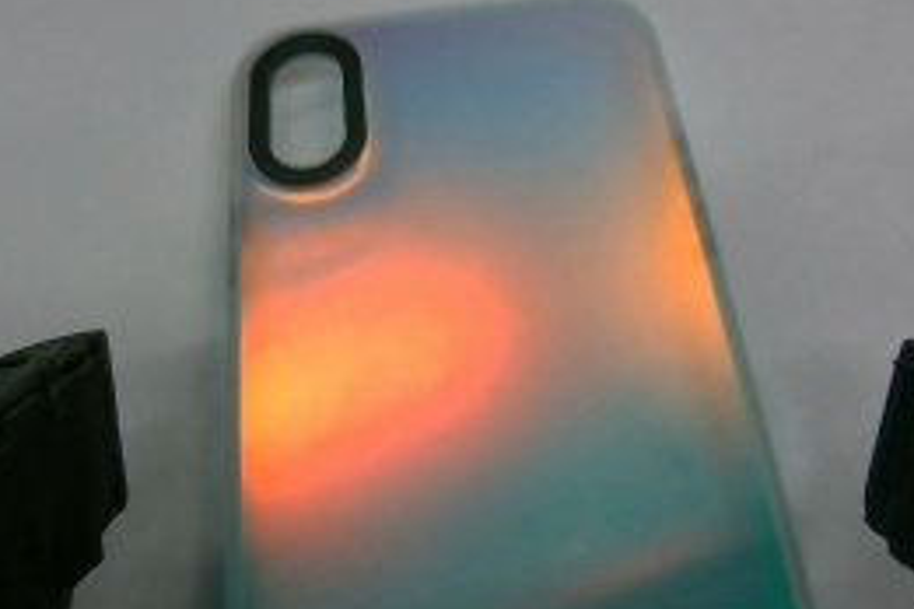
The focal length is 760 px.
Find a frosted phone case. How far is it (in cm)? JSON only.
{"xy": [513, 582], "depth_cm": 9.0}
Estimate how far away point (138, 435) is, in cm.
11.2
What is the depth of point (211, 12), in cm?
14.9
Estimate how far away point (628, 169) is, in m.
0.13
